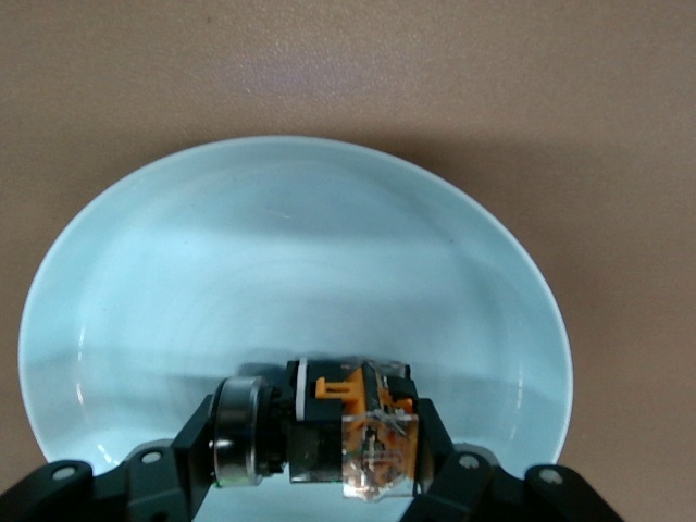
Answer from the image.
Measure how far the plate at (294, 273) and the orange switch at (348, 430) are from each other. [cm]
5.4
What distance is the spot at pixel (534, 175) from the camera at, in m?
0.135
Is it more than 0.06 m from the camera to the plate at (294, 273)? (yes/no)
Yes
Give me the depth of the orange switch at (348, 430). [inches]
5.0
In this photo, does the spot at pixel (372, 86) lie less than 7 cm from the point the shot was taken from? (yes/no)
No
